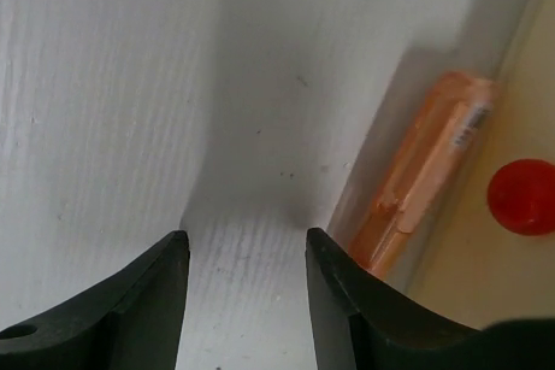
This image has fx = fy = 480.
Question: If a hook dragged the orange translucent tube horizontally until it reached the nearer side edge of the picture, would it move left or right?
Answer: right

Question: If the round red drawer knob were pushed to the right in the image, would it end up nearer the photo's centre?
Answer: no

